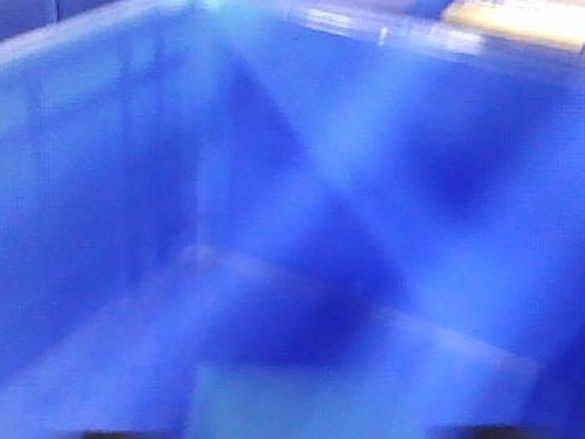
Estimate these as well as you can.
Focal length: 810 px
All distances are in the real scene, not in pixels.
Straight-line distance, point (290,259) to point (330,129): 8.9 cm.
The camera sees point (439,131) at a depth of 41.0 cm.
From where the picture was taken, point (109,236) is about 42.5 cm away.
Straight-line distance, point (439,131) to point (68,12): 37.6 cm.
